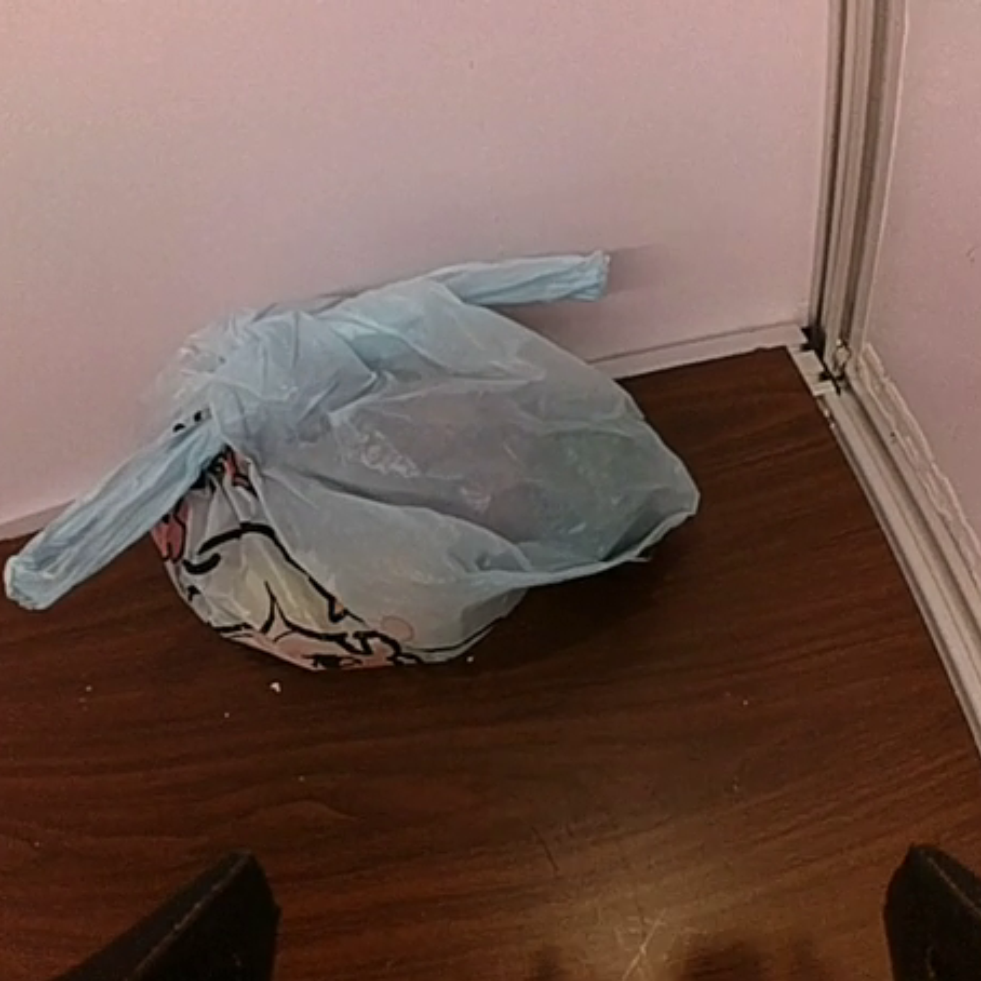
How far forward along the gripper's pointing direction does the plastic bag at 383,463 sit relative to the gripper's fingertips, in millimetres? The plastic bag at 383,463: 217 millimetres.
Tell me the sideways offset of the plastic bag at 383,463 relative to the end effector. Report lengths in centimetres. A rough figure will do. 8 centimetres left, approximately.
